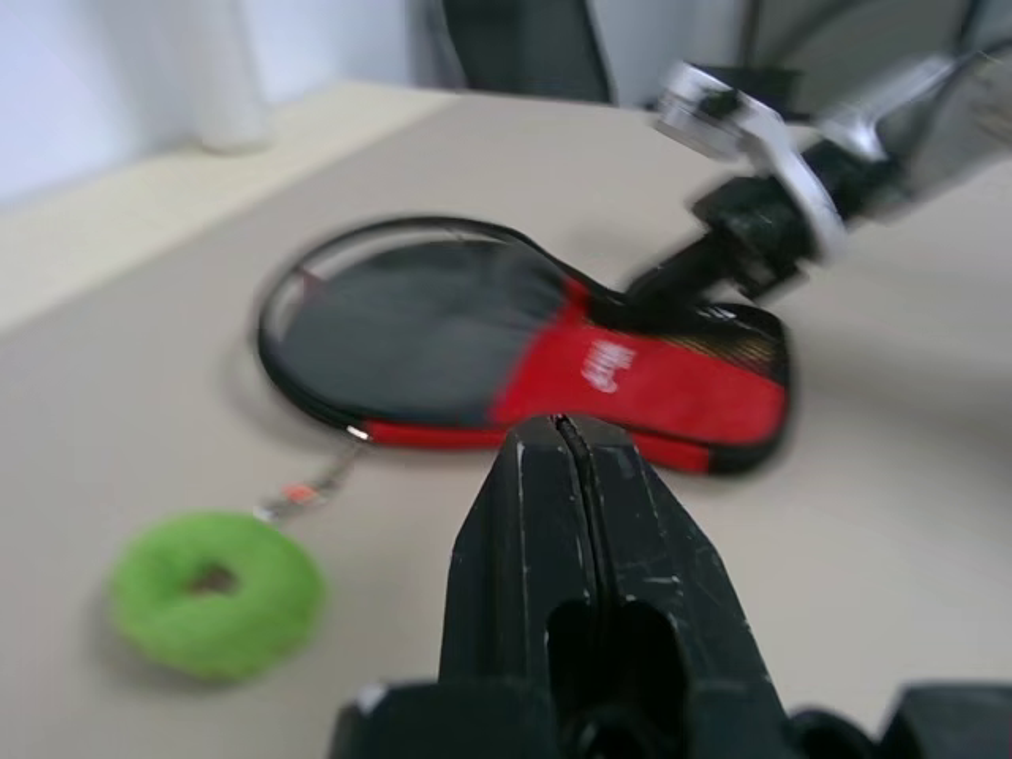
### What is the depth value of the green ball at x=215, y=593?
approximately 20.5 cm

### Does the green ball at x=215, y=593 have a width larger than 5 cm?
yes

